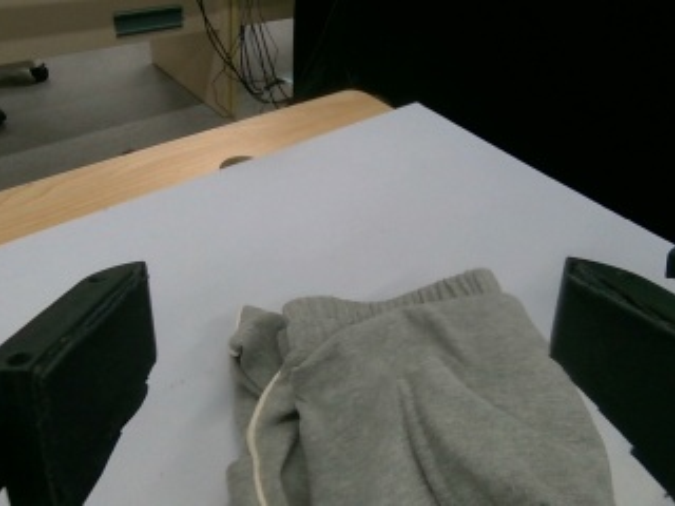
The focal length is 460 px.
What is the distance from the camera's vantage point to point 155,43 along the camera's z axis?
1.796 m

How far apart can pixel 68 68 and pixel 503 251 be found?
1.952 meters

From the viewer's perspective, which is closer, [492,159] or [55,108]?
[492,159]

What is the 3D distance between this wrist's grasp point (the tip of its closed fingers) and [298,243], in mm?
250

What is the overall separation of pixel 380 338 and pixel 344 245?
0.151 metres

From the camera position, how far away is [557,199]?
0.464 meters

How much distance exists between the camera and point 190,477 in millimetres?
224

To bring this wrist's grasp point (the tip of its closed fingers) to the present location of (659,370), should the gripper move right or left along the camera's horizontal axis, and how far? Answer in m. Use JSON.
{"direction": "right", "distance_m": 0.046}

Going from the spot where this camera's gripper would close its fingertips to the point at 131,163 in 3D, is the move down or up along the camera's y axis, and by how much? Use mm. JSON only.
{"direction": "up", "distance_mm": 95}

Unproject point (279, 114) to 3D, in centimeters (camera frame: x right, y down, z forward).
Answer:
(-7.1, -16.7, 54.6)

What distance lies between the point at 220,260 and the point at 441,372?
18.0 cm

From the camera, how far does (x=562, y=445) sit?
19.5 centimetres

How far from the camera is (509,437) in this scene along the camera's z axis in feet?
0.651

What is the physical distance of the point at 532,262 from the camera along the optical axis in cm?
38.9

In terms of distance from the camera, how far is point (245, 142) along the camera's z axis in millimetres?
492

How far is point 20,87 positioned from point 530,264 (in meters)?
1.891

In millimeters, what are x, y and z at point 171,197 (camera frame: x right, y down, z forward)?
(-140, -47, 375)

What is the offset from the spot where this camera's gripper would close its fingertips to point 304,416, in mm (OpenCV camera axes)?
(-16, 63, 81)

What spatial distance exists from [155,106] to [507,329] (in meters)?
1.681

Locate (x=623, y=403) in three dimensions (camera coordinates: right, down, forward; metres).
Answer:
(0.048, 0.025, 0.080)

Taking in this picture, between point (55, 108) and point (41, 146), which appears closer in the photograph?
point (41, 146)

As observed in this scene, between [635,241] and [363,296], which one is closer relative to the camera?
[363,296]

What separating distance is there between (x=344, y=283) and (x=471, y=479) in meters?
0.169

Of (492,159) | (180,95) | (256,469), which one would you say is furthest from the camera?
(180,95)

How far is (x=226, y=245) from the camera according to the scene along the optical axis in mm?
344

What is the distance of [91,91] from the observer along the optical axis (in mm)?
1637

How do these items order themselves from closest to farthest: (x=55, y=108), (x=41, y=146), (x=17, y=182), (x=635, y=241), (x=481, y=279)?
1. (x=481, y=279)
2. (x=635, y=241)
3. (x=17, y=182)
4. (x=41, y=146)
5. (x=55, y=108)
